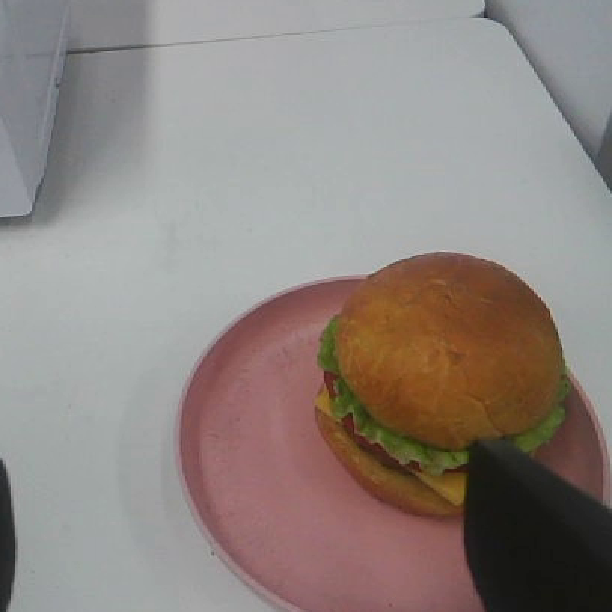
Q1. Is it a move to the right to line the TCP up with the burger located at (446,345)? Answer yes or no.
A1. Yes.

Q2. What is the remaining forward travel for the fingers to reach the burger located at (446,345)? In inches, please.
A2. Around 7.8 inches.

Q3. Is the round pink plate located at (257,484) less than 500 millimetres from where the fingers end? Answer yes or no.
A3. Yes.

